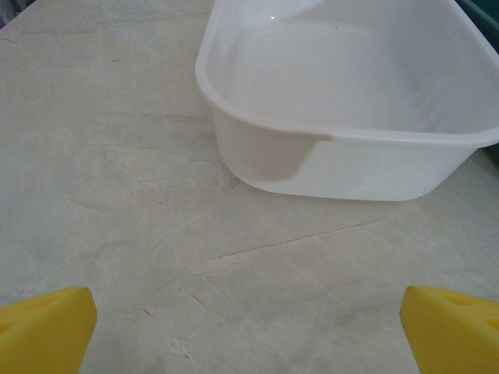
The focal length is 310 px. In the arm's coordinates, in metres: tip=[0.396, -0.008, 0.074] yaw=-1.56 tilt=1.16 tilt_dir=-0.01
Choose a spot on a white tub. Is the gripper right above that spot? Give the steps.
White tub: at (350, 167)
Where the gripper would land: (241, 347)
Error right in the image ≈ 0.053 m
Error up in the image ≈ 0.072 m
Image right, in the arm's axes = (cos(yaw), sin(yaw)) = (cos(-1.56), sin(-1.56)) = (0.011, -1.000)
Image up, in the arm's axes = (-sin(yaw), cos(yaw)) = (1.000, 0.011)
Move = error right × image right + error up × image up = 0.053 × (0.011, -1.000) + 0.072 × (1.000, 0.011) = (0.073, -0.052) m
New position = tip + move = (0.396, -0.008) + (0.073, -0.052) = (0.469, -0.060) m
Distance to move = √(0.073² + (-0.052)²) = 0.090 m
Lined up (within 0.02 m)? 0.090 ≥ 0.02, so no
